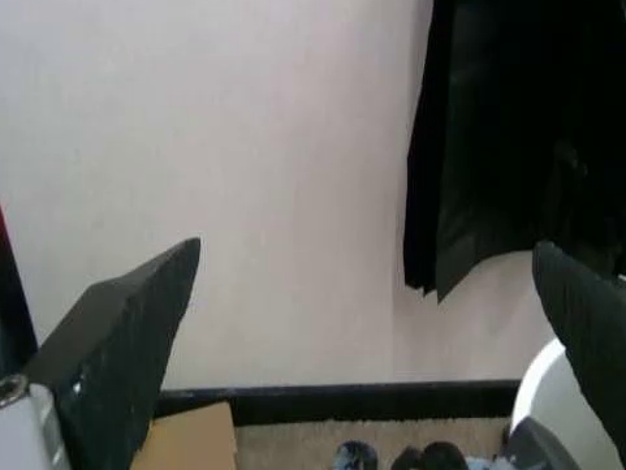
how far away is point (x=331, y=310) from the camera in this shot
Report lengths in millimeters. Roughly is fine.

560 millimeters

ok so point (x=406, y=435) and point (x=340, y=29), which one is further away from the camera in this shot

point (x=406, y=435)

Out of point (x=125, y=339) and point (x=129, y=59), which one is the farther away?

point (x=129, y=59)

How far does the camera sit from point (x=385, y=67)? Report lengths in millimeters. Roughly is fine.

457 millimeters

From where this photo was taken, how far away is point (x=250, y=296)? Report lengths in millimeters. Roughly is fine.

547 millimeters

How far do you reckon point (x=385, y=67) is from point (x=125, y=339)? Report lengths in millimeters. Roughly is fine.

417 millimeters

